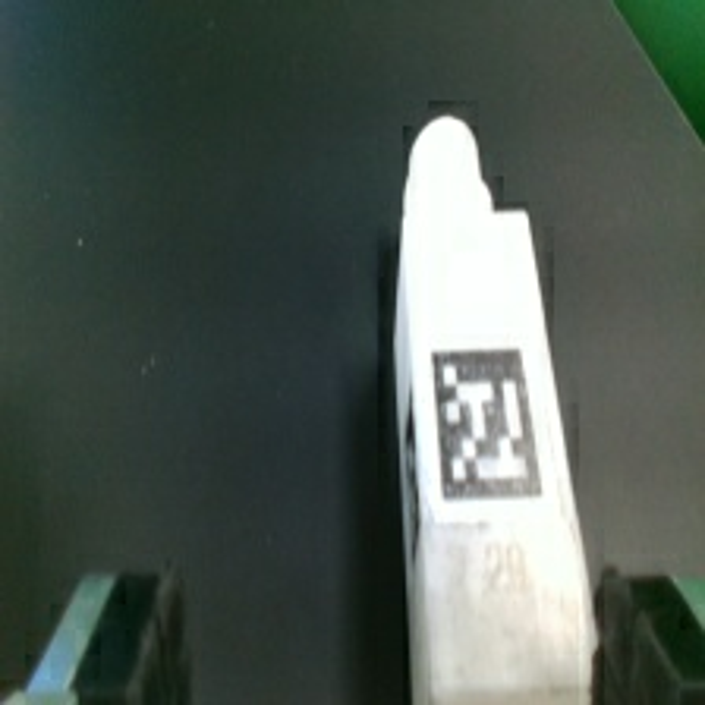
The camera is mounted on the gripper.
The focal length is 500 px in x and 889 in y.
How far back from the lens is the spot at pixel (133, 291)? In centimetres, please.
14.8 centimetres

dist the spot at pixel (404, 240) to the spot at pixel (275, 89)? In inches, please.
3.1 inches

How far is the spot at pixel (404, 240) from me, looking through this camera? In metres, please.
0.120 metres

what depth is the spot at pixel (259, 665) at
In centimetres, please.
11.4 centimetres

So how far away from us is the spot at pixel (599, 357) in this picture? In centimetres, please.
14.2 centimetres

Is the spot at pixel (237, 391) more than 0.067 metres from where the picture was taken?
Yes

